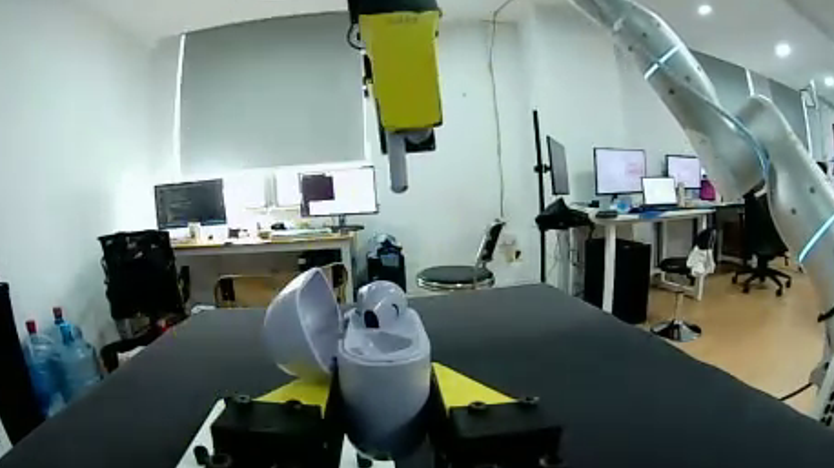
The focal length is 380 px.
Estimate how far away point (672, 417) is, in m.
0.216
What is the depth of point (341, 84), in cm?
280.7
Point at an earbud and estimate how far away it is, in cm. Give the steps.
Pixel: (379, 305)
Opposite edges: (355, 305), (406, 305)
Apparent span = 406 - 355 = 51 px
Actual span ≈ 1.4 cm
Distance = focal length · actual span / apparent span = 380 · 1.4 / 51 = 10.4 cm
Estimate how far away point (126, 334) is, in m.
2.177
